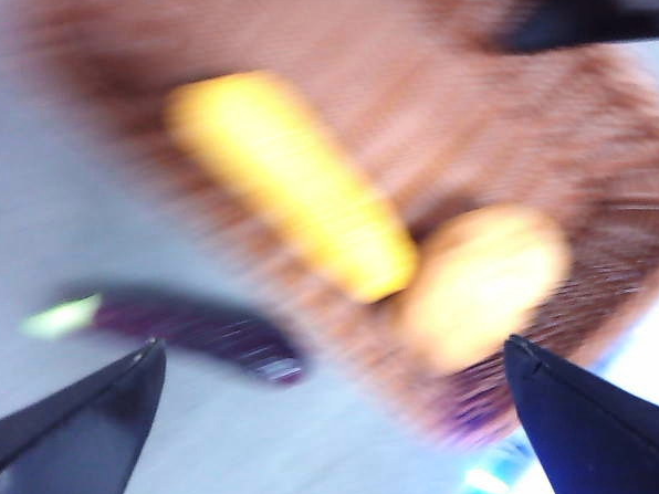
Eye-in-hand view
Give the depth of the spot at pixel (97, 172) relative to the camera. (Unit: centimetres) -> ~35.6 cm
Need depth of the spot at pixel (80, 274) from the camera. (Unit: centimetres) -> ~34.9 cm
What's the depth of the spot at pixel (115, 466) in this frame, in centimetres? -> ~9.6 cm
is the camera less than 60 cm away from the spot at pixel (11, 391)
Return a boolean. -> True
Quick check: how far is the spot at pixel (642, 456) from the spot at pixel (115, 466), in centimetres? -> ~9.1 cm
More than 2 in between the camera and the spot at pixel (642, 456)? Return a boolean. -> True
